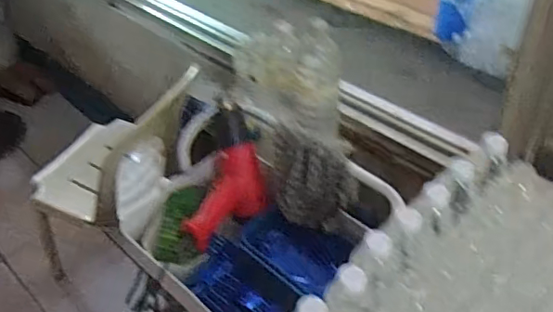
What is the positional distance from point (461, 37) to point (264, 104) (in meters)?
1.539

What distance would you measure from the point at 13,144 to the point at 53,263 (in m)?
0.830

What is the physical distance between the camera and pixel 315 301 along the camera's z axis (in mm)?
528

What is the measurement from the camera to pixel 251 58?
3.576 feet

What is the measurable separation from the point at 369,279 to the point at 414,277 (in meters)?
0.053

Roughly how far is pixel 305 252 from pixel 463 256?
364mm

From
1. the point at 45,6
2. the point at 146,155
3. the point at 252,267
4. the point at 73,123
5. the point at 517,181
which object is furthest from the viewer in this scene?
the point at 73,123

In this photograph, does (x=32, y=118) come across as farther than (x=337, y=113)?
Yes

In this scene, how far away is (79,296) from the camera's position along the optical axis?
1657mm

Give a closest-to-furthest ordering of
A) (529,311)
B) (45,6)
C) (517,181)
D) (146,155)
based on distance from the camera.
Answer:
1. (529,311)
2. (517,181)
3. (146,155)
4. (45,6)

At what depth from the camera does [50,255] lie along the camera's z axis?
1.669 m

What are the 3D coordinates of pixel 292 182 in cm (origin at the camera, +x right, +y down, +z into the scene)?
(2.8, 4.6, 91.5)

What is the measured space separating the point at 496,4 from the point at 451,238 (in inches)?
71.09

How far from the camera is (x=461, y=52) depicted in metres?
2.345

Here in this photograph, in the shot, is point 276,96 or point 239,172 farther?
point 276,96

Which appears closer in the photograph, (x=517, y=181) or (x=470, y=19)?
(x=517, y=181)

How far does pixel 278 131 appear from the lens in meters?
0.911

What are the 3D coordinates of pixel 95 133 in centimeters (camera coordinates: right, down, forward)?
(-52.2, -6.5, 150.7)

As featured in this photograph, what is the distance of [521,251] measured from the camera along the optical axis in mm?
586

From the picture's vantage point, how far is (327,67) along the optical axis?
0.980 m

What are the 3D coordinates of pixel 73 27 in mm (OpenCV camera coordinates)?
(-876, -555, 2263)

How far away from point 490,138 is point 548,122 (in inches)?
8.68

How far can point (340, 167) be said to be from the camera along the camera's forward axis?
86.4 centimetres
